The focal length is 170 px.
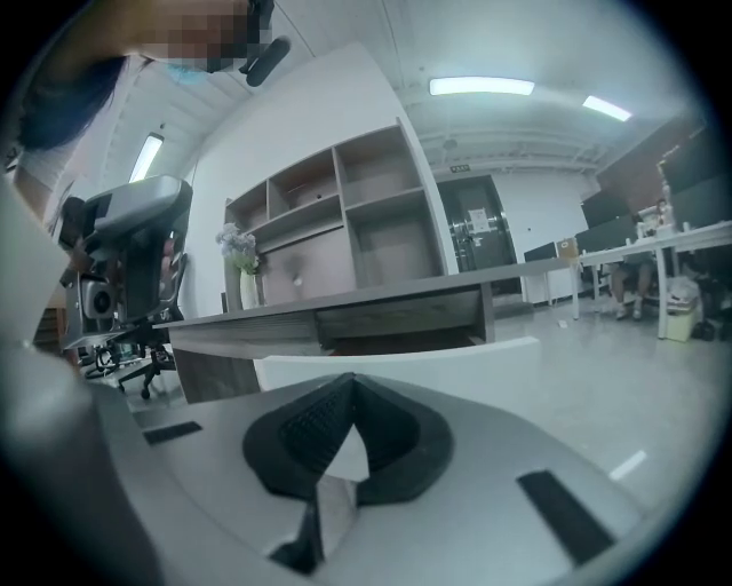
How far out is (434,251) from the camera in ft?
1.74

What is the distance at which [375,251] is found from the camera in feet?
2.01

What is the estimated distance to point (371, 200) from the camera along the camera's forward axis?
478mm

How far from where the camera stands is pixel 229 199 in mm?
701

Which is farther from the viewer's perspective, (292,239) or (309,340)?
(292,239)

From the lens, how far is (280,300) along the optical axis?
0.75m

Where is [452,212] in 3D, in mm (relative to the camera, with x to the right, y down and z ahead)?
(1687, -1510, 2899)

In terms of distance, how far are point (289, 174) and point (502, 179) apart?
398.9 cm

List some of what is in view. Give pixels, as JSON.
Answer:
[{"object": "office chair", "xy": [132, 275]}]

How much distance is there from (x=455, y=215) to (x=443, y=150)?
47.59 inches

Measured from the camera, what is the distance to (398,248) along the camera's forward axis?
58.9cm

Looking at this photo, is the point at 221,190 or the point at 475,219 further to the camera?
the point at 475,219

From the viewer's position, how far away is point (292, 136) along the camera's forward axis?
76.0 cm

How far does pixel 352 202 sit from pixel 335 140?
43.0 cm

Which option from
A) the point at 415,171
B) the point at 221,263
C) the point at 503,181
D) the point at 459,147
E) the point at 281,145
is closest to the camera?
the point at 415,171

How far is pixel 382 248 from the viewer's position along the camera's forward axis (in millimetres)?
605

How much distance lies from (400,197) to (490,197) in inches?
139.10

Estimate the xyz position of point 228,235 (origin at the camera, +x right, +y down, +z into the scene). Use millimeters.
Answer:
(-443, -186, 468)
